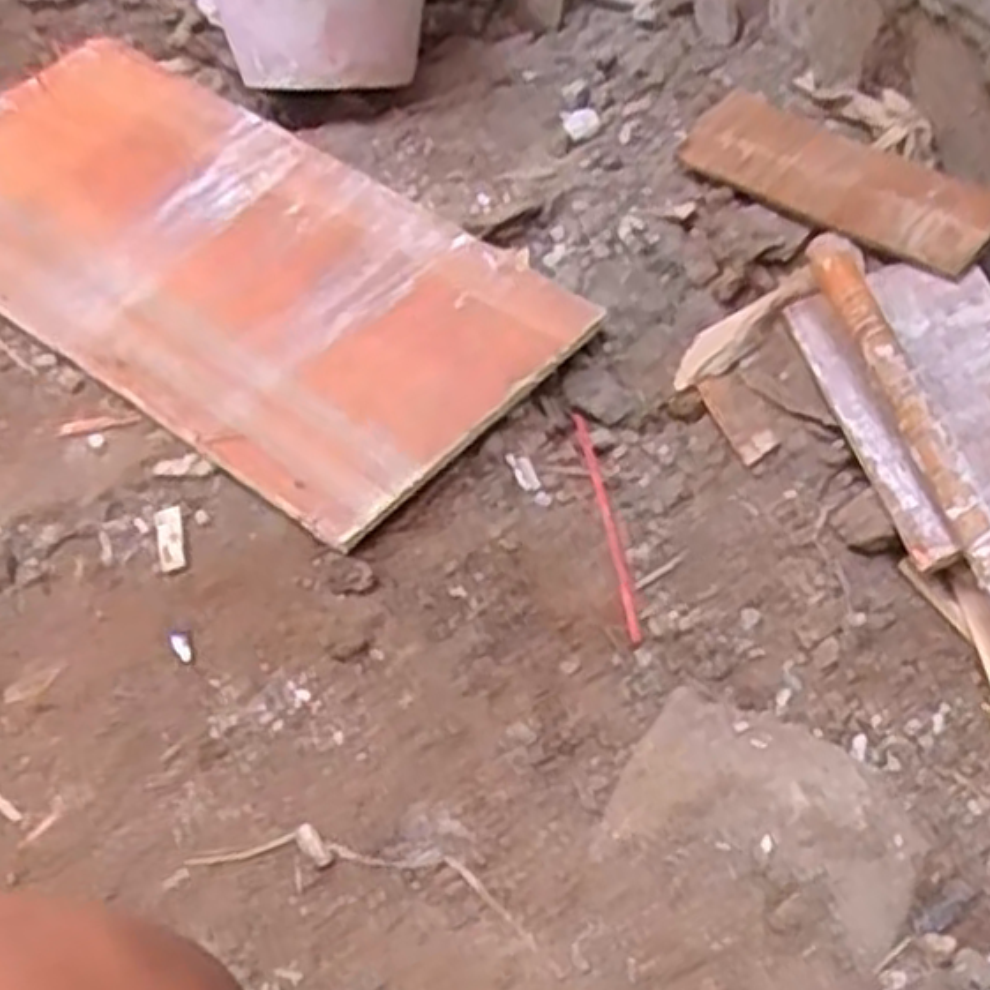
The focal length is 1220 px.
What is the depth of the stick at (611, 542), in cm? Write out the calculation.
Edges: (577, 410), (640, 646)
Physical size ≈ 19.1 cm
Apparent size = √((640 - 577)² + (646 - 410)²) = 244 px
Distance from the camera = focal length × physical size / apparent size = 1220 × 19.1 / 244 = 95.5 cm
